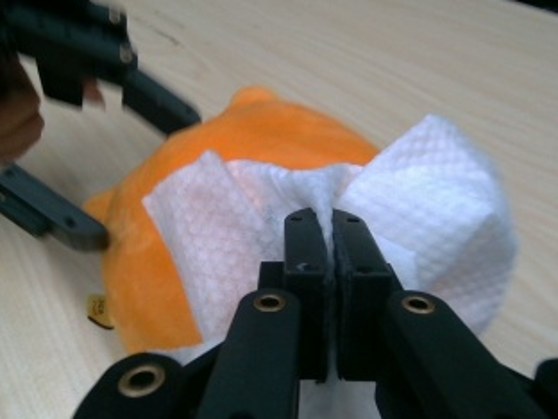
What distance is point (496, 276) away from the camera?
0.370ft

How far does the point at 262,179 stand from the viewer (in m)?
0.113

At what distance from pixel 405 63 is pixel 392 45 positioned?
3.4 cm

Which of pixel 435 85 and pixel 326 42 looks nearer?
pixel 435 85

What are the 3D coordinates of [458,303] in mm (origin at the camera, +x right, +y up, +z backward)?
(53, -28, -115)

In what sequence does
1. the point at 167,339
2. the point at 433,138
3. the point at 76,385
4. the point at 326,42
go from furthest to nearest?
the point at 326,42 → the point at 76,385 → the point at 433,138 → the point at 167,339

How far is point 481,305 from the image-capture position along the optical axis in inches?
4.58

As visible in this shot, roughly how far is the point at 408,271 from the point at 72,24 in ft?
0.559

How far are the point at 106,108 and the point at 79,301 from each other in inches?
6.99

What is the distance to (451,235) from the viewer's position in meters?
0.100

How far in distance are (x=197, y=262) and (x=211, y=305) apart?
1.2 cm

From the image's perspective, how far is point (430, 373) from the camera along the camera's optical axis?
5.1 centimetres

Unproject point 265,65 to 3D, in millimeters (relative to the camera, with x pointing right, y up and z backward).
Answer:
(-12, 133, -359)

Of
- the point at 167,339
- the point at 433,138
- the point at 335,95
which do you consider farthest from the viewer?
the point at 335,95

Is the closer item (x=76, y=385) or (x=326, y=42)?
(x=76, y=385)

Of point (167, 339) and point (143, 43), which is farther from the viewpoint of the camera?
point (143, 43)

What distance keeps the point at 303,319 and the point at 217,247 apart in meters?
0.036

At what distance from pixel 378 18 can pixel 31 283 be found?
403mm

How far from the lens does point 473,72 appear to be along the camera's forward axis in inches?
13.59

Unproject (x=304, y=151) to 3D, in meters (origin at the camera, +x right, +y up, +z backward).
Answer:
(0.009, 0.019, -0.129)

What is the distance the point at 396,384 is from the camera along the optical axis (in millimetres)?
65

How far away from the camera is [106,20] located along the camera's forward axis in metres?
0.169

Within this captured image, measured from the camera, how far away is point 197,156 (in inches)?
4.81
